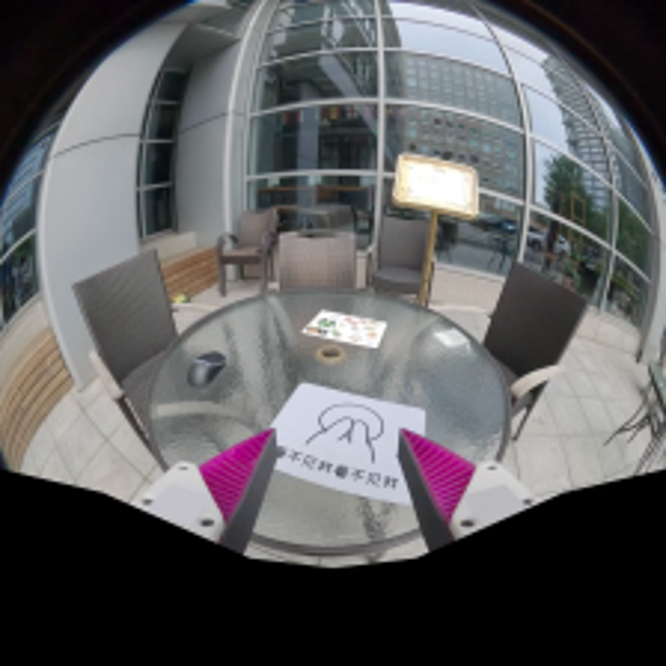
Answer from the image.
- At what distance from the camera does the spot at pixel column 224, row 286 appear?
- 9.2 ft
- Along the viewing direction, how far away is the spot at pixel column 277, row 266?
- 10.7 ft
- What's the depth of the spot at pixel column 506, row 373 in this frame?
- 3.5 ft
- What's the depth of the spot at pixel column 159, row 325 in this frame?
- 3.7 ft
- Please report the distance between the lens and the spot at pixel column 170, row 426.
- 1.3 ft
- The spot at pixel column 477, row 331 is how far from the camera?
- 7.1 ft
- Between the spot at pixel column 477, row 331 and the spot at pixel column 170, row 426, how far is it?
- 8.0 ft
